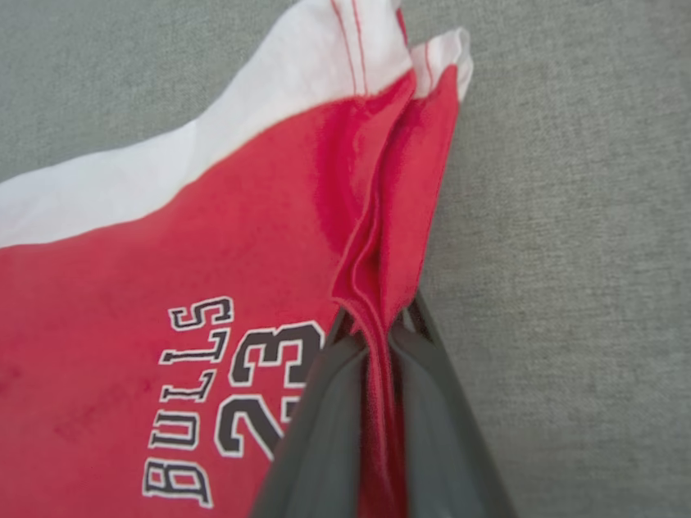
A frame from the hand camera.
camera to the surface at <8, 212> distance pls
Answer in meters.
~0.181 m
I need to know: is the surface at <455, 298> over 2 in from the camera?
yes
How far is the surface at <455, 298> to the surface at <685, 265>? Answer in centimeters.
~6.2 cm
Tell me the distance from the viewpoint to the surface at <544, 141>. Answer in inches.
~4.7 in
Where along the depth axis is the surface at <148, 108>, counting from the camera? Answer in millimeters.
~173 mm
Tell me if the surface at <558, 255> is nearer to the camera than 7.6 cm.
no
